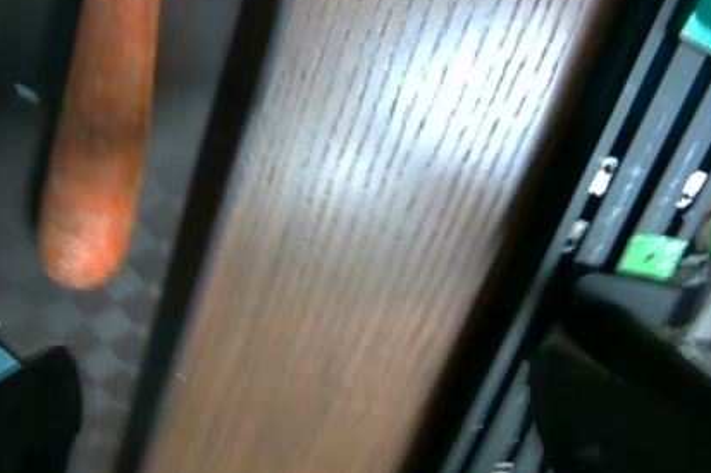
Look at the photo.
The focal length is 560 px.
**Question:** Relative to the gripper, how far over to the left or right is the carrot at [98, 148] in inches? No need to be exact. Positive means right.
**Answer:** -2

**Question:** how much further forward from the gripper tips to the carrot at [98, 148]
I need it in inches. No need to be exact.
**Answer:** 3

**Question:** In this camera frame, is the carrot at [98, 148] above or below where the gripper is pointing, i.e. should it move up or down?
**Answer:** up

